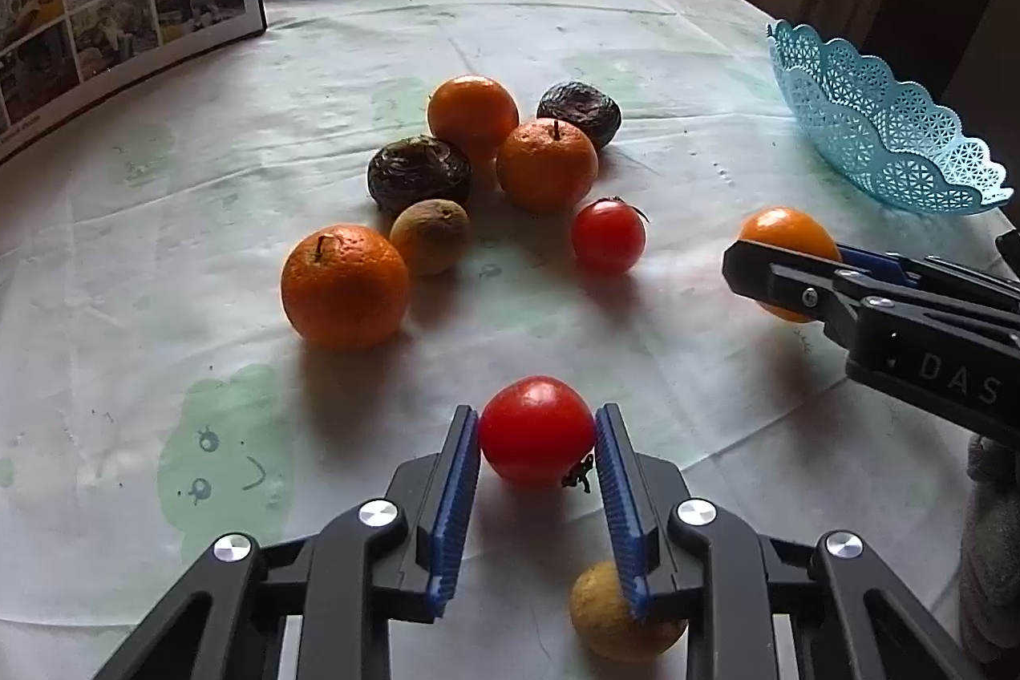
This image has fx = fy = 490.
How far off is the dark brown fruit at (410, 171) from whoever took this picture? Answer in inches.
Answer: Approx. 6.8 inches
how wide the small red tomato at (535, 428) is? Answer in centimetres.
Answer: Approx. 2.6 centimetres
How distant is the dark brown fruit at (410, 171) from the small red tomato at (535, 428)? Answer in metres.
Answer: Approx. 0.108 metres
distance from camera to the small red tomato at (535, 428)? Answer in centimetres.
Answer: Approx. 11.1 centimetres
